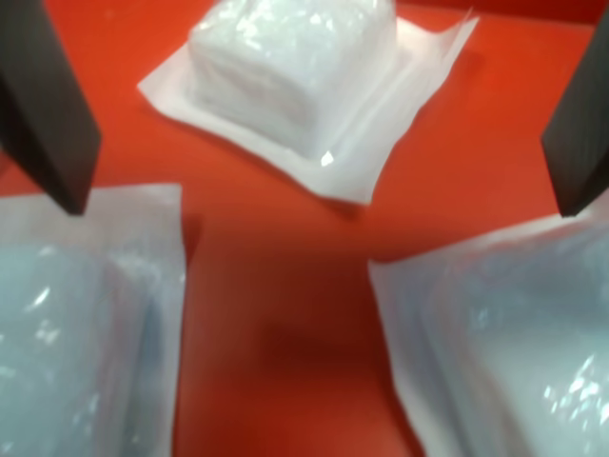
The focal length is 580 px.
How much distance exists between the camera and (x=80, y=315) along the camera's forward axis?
0.414ft

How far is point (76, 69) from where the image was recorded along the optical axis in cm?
20.1

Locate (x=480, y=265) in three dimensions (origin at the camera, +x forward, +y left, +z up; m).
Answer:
(0.127, -0.038, -0.009)

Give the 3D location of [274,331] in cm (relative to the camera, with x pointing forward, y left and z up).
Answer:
(14.8, 0.8, -2.8)

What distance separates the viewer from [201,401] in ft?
0.460

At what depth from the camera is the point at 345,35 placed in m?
0.163

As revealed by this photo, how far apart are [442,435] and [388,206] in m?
0.063

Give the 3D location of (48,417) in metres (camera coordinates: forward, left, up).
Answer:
(0.116, 0.051, -0.039)

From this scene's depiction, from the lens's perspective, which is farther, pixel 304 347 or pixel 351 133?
pixel 351 133

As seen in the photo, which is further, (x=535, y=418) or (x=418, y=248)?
(x=418, y=248)

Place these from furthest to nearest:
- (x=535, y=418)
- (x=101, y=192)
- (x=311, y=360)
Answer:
1. (x=101, y=192)
2. (x=311, y=360)
3. (x=535, y=418)

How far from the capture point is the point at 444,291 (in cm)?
12.9

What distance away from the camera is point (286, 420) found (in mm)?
137

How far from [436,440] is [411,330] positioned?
0.082 ft

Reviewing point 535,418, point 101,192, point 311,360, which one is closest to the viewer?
point 535,418

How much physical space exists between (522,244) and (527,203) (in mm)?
36

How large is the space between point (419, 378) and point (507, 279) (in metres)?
0.031

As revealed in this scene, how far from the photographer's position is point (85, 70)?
0.658 feet

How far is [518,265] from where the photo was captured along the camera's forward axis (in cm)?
12.4

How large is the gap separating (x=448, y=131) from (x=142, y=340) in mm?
106

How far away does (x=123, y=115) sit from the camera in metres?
0.189

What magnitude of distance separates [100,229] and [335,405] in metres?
0.078
